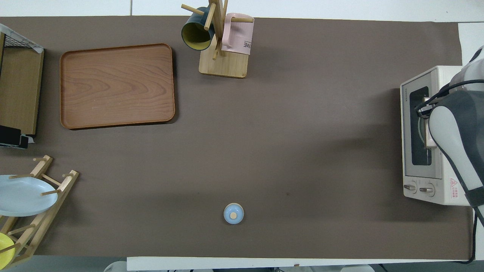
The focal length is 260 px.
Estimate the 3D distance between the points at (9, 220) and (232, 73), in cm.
84.3
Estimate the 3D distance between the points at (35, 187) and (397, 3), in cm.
133.0
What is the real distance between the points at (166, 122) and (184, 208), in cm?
28.4
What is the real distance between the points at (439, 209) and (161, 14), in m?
1.125
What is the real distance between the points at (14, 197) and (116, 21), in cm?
61.9
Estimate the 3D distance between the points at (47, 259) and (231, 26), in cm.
179.4
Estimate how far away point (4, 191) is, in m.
0.720
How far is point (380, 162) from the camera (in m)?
0.845
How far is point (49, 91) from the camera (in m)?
0.865
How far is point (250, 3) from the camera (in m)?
0.893
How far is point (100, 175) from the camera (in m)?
0.838
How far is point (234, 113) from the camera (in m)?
0.856
